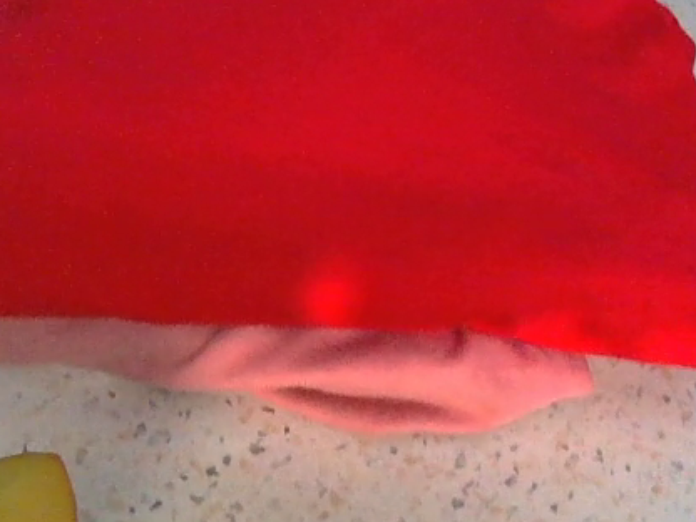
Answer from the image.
Give the depth of the spot at pixel (395, 2) relative to the camera.
Answer: 7.1 inches
Give the depth of the dusty-pink t-shirt @ (383, 375) relative to the camera.
Answer: 6.2 inches
Give the depth of the spot at pixel (683, 459) relative to the camera.
Answer: 6.9 inches
Give the depth of the spot at pixel (666, 193) relative to the camera.
Answer: 6.7 inches
Give the depth of the spot at pixel (444, 166) relative to the camera.
Answer: 6.2 inches
Give the depth of the spot at pixel (220, 101) relative to the camera.
Answer: 6.1 inches
What is the depth value of the spot at pixel (82, 332)?
Answer: 6.2 inches
Next, the distance between the spot at pixel (653, 460) and the dusty-pink t-shirt @ (383, 375).
Answer: 3.2 inches
